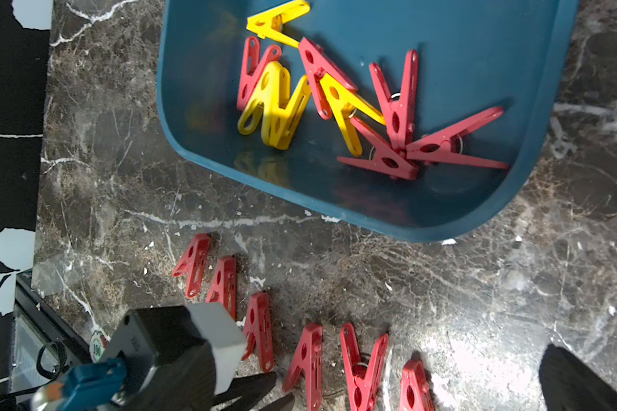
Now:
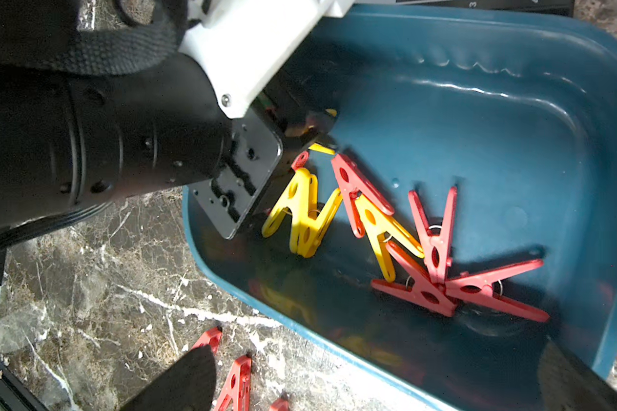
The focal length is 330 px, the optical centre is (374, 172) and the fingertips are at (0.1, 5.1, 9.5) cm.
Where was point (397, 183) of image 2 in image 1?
[362, 61]
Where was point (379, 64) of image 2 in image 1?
out of view
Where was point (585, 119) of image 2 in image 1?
out of view
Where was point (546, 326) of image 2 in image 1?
[502, 172]
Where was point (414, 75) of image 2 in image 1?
out of view
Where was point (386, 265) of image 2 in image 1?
[352, 140]
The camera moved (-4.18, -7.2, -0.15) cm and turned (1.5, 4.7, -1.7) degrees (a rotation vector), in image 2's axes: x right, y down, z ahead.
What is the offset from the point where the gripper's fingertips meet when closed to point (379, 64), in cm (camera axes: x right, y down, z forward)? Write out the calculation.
Same point in image 1: out of view, so can't triangulate
Depth ≈ 22.6 cm
Right of the camera ≈ 0.4 cm
Down from the camera ≈ -6.9 cm
From the fingertips = (right, down, depth) - fingertips = (0.4, -6.9, 22.6) - (0.1, 5.1, 9.5) = (0.3, -12.0, 13.1) cm
Would closing now pinch that exact spot? no
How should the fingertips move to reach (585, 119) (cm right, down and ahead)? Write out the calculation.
Same point in image 1: out of view, so can't triangulate
Depth ≈ 17.9 cm
Right of the camera ≈ 11.5 cm
Down from the camera ≈ -2.7 cm
From the fingertips = (right, down, depth) - fingertips = (11.5, -2.7, 17.9) - (0.1, 5.1, 9.5) = (11.4, -7.8, 8.4) cm
Would closing now pinch that exact spot? no
